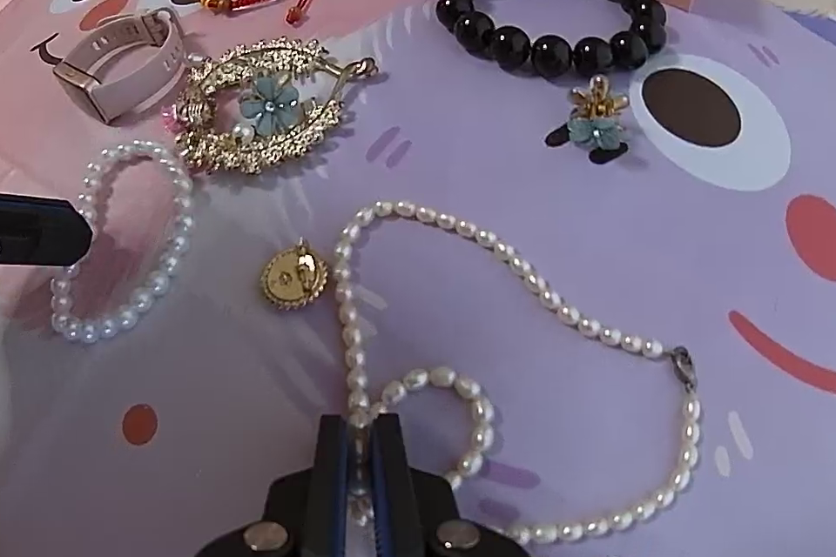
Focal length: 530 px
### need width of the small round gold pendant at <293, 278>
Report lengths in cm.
It's about 1.9 centimeters across.

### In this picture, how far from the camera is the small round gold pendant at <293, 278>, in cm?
Somewhere near 15.1 centimeters.

